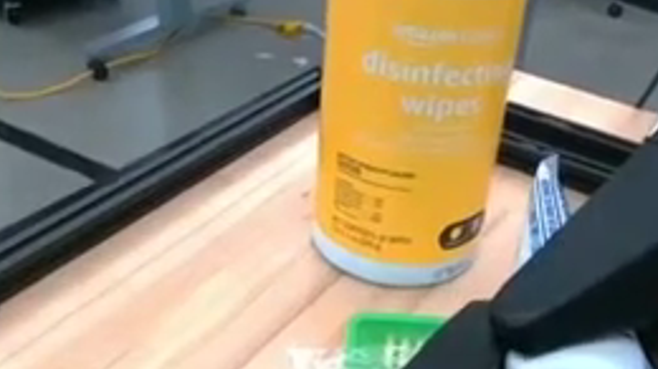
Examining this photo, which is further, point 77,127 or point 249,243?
point 77,127

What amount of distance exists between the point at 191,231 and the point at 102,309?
0.083m

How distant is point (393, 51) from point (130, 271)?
0.662ft

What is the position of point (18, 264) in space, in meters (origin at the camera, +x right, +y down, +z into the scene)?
(-0.159, 0.042, 0.468)

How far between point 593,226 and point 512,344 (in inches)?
0.71

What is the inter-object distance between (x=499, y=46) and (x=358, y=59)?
74 mm

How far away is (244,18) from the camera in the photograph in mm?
3136

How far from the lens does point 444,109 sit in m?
0.429

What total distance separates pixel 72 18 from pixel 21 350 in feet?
8.935

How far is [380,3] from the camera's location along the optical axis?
0.408m

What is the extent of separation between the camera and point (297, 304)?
476 mm

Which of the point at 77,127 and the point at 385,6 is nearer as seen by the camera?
the point at 385,6

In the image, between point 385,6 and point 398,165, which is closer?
point 385,6

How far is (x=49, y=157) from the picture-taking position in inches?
87.57

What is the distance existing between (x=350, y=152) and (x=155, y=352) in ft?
0.473

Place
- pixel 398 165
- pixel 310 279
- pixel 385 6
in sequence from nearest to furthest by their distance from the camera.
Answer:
pixel 385 6 < pixel 398 165 < pixel 310 279

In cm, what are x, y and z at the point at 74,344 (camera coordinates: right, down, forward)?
(-12.5, 8.1, 44.1)

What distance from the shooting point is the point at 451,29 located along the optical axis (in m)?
0.405

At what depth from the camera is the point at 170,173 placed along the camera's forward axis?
0.558m

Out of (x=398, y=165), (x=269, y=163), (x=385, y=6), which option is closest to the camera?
(x=385, y=6)

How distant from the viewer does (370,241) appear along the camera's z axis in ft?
1.567

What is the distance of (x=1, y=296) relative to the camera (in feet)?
1.528

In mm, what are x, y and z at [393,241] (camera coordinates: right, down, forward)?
(38, 33, 473)
